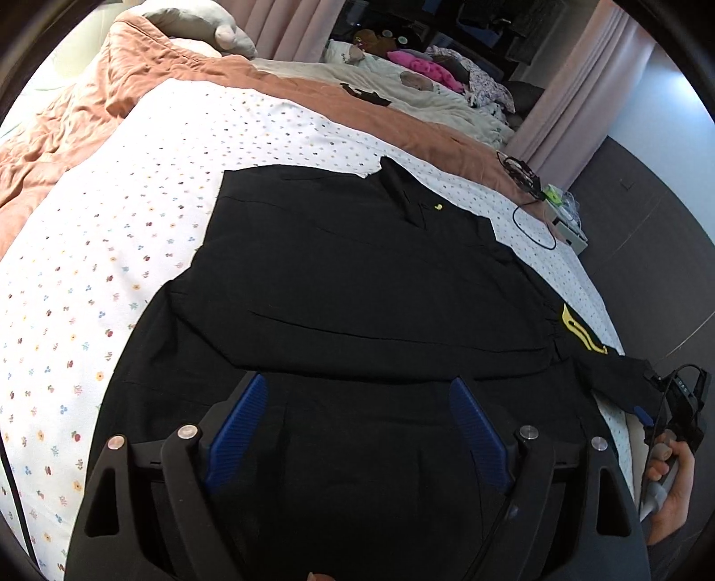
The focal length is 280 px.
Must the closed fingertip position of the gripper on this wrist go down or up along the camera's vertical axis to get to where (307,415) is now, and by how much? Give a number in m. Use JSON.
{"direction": "down", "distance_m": 0.037}

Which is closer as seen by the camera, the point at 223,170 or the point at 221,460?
the point at 221,460

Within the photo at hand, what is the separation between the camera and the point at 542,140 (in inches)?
42.25

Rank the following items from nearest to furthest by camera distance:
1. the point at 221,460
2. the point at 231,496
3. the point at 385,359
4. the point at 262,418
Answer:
the point at 221,460
the point at 231,496
the point at 262,418
the point at 385,359

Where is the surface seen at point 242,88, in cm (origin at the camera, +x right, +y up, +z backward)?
(-21.3, 40.9, -37.0)

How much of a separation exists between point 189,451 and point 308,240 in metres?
0.220

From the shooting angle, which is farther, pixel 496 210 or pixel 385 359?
pixel 496 210

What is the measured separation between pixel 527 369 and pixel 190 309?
1.051 ft

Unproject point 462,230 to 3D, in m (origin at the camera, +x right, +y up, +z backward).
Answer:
(0.167, 0.113, -0.396)

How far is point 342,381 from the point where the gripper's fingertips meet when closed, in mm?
63

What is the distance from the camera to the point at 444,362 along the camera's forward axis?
0.746 feet

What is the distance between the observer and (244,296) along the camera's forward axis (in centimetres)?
19.3

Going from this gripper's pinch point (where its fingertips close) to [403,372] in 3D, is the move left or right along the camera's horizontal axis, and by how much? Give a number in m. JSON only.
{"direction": "right", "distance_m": 0.038}

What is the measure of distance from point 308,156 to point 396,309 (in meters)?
0.308

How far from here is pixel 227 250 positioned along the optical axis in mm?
209

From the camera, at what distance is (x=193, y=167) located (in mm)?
287

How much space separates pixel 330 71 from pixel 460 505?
108.9 centimetres

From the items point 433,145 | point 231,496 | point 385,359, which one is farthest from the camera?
point 433,145

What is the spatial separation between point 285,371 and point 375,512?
0.367 feet

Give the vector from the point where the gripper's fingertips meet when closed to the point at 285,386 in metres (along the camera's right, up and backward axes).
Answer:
(-0.046, -0.019, -0.041)

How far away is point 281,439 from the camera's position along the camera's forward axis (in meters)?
0.148

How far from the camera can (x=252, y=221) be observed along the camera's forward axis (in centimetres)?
24.1

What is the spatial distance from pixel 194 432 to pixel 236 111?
0.509 metres

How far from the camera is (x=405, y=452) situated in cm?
16.8

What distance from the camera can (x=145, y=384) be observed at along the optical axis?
5.02 inches

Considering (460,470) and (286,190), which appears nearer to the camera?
(460,470)

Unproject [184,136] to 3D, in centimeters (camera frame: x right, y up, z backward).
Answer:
(-26.9, 26.4, -31.3)
